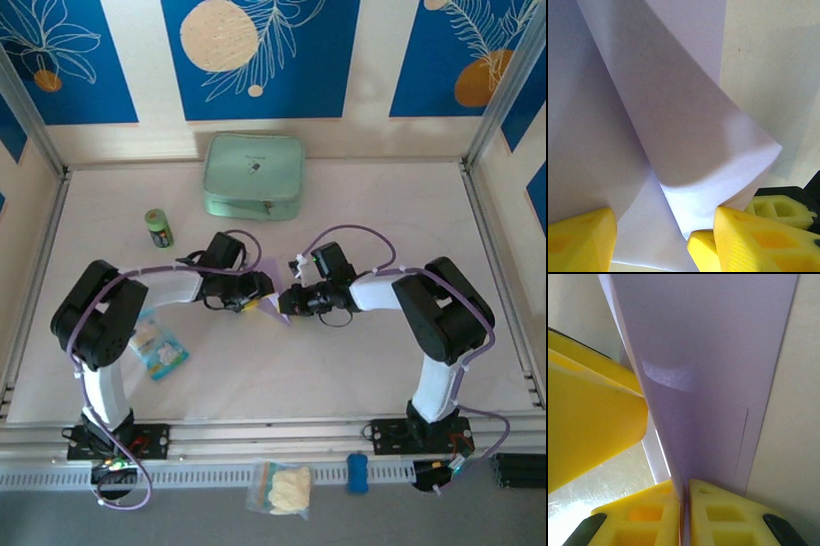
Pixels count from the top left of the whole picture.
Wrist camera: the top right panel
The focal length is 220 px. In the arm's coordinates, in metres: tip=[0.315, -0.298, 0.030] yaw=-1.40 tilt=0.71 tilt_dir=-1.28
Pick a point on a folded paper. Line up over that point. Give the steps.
Folded paper: pixel (647, 113)
Spot straight below the gripper: (643, 203)
Offset right in the picture: about -0.001 m
Offset up in the picture: about 0.045 m
Picture right, in the arm's axes = (cos(yaw), sin(yaw)) = (cos(-1.40), sin(-1.40)) = (0.170, -0.985)
Picture up, in the arm's axes = (-sin(yaw), cos(yaw)) = (0.985, 0.170)
Move = offset right * picture right + offset up * picture up = -0.001 * (0.170, -0.985) + 0.045 * (0.985, 0.170) = (0.044, 0.009) m
New position = tip + move = (0.315, -0.298) + (0.044, 0.009) = (0.359, -0.289) m
Length of the move = sqrt(0.044^2 + 0.009^2) = 0.045 m
Lined up before the move (within 0.02 m)? 0.045 >= 0.02, so no
